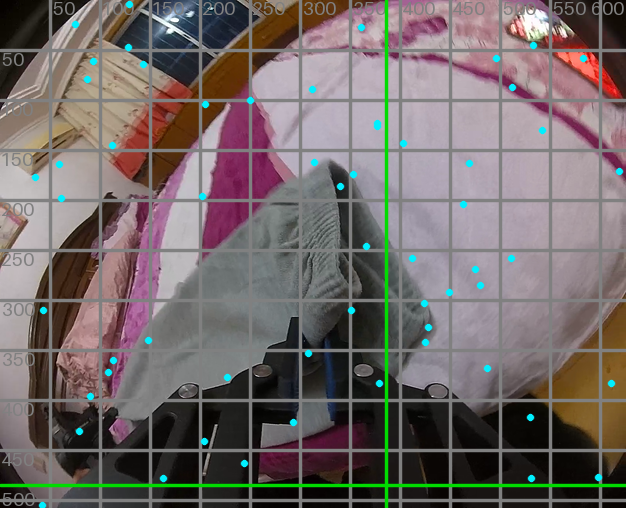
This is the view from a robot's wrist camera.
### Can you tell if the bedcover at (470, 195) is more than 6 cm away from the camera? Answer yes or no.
Yes.

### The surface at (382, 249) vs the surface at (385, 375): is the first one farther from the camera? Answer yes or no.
Yes.

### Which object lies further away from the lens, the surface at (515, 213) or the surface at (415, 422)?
The surface at (515, 213).

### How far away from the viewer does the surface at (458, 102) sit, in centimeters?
Roughly 12.5 cm.

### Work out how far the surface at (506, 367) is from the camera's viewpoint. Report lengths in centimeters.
Roughly 7.7 cm.

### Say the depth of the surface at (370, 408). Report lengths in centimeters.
Roughly 6.4 cm.

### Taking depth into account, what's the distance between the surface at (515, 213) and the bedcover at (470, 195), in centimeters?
Roughly 2.8 cm.

